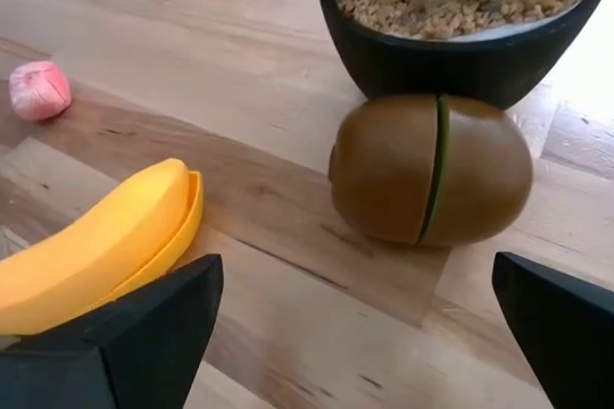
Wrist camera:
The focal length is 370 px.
Prompt: Suppose the banana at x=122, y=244 gets flicked horizontally so it leaves the picture as soon as possible. Does it go right or left?
Response: Left

Prompt: Before grasping, the arm should get the banana into the image centre. Should the camera yaw right or left?
Response: Left

